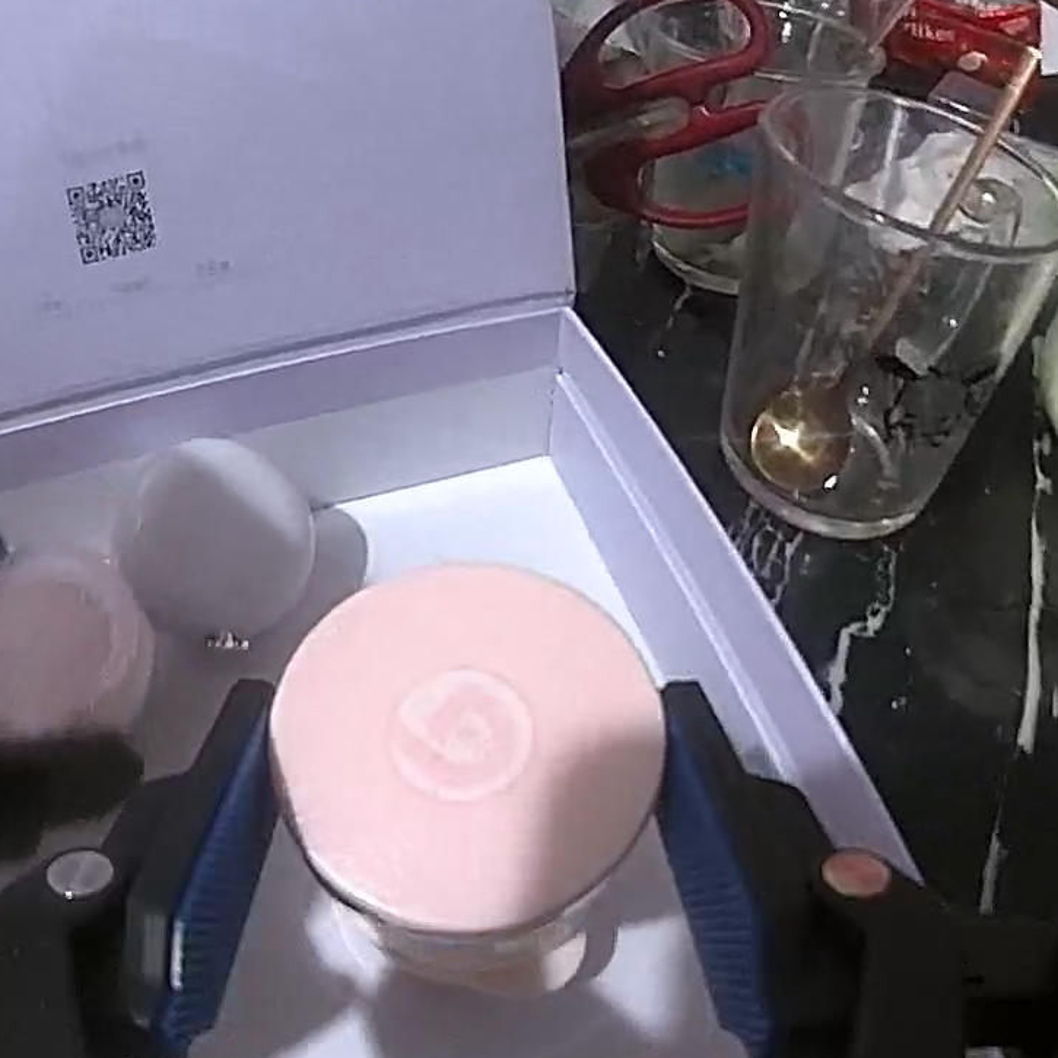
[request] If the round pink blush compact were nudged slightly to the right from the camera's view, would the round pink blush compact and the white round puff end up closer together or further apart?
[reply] Closer together.
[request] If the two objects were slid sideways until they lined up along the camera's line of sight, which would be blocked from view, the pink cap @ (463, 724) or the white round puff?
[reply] The white round puff.
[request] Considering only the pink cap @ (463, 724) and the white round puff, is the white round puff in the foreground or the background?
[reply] The background.
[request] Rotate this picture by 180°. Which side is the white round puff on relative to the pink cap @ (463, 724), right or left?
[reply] Right.
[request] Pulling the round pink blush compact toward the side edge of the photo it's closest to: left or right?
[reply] Left.
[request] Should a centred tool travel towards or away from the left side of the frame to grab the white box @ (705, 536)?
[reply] Away from.
